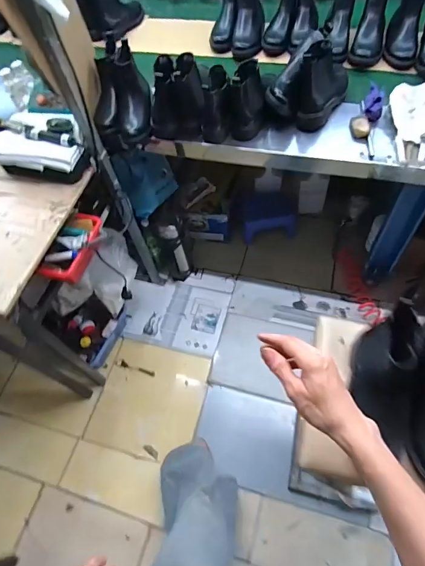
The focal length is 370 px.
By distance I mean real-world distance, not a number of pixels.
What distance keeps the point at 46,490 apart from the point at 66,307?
655mm

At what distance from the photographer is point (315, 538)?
116.7 centimetres

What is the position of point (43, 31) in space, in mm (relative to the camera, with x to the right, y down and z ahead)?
(-370, -552, 787)

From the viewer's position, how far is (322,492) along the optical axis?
46.77 inches

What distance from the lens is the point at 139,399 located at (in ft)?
4.87

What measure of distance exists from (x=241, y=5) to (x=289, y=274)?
1084 millimetres

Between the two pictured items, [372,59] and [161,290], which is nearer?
[372,59]

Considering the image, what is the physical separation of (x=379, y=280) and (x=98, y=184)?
1183mm

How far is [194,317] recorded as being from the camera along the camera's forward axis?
163.3 centimetres

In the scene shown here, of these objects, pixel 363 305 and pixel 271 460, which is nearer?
pixel 271 460

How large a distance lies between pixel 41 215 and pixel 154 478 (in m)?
0.96

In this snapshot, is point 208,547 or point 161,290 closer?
point 208,547

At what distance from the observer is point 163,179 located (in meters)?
1.38

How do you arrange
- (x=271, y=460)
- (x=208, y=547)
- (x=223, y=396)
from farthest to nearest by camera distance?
(x=223, y=396)
(x=271, y=460)
(x=208, y=547)

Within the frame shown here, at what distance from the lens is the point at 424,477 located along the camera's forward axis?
579mm

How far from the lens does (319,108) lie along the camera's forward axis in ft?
3.12

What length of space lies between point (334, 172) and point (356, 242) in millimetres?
369

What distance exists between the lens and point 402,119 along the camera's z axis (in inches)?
36.54

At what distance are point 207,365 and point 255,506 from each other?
1.669 feet

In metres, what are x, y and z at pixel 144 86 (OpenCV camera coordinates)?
(-0.201, -0.582, 1.065)

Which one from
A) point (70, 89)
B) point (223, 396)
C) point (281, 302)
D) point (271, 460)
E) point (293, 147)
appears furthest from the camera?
point (281, 302)

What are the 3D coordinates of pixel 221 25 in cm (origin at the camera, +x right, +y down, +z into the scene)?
(3.4, -95.4, 131.6)

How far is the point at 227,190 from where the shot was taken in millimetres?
1792
